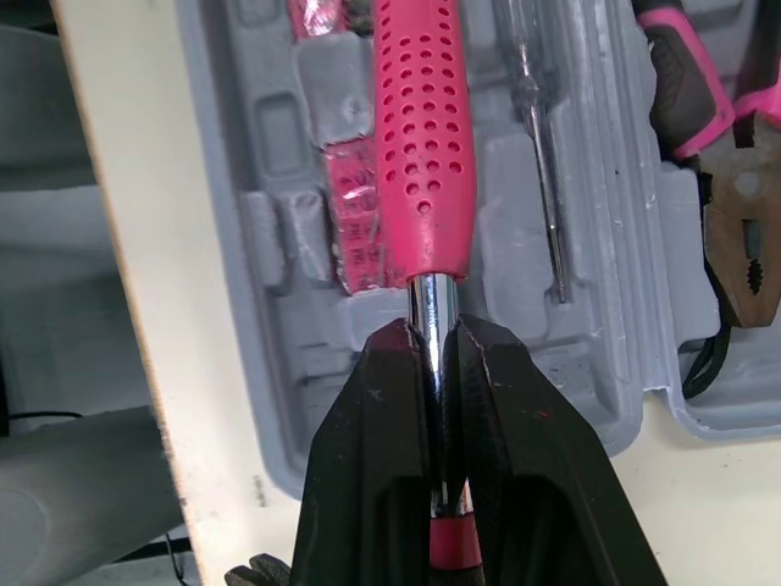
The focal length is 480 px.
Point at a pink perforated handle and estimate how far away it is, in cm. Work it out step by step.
Pixel: (427, 188)
Edge pixels: (376, 140), (471, 137)
Span in the image = sqrt((471 - 376)**2 + (140 - 137)**2) = 95 px
Actual span ~ 2.0 cm
Distance from the camera = focal length * actual span / span in the image = 480 * 2.0 / 95 = 10.1 cm
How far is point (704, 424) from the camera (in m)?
0.137
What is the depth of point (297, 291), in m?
0.150
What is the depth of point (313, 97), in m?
0.138
